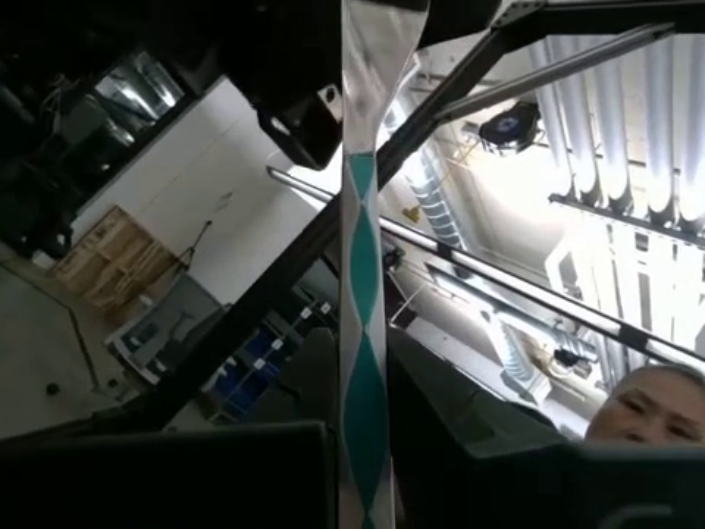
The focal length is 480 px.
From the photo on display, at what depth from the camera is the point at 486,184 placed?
11.532 feet

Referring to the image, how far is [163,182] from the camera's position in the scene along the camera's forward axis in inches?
184.77

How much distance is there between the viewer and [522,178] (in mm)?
3172

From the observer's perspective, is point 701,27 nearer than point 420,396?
No

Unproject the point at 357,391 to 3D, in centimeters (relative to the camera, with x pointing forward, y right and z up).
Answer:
(7.4, 0.1, -2.0)

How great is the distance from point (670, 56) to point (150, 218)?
14.273ft

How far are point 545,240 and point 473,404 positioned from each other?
3.633 meters

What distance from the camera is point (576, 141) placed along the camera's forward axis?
2.080 meters

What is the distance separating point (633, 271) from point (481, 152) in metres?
1.232

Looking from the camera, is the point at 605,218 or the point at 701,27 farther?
the point at 605,218

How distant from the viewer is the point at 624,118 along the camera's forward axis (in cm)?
188.2

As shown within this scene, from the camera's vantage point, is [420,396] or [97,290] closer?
[420,396]

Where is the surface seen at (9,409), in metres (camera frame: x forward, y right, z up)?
(2.405, -1.820, -0.767)

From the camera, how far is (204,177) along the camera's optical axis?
15.826ft

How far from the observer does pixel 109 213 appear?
461.1 centimetres

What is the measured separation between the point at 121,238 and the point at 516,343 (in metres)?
4.113

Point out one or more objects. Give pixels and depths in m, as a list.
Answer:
- teal-and-white patterned utensil (357,338): 0.088 m

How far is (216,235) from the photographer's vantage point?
16.002 ft
